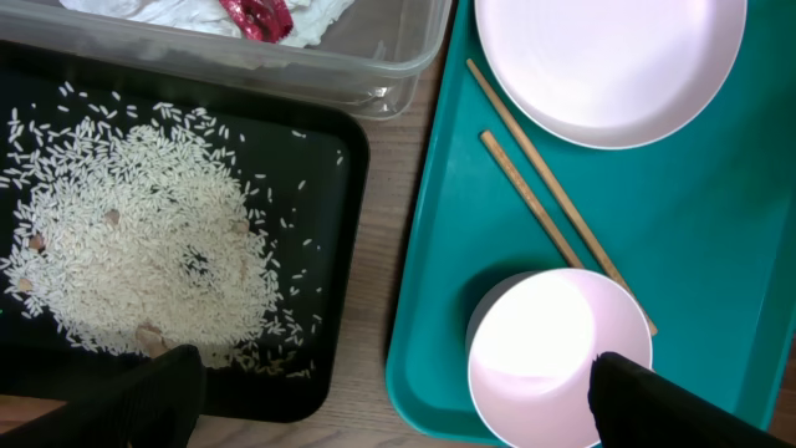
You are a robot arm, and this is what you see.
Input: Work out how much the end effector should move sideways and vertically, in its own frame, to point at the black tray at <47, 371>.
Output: It's 218mm left and 119mm down in the gripper's frame.
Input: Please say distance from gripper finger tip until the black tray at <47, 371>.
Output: 273mm, roughly.
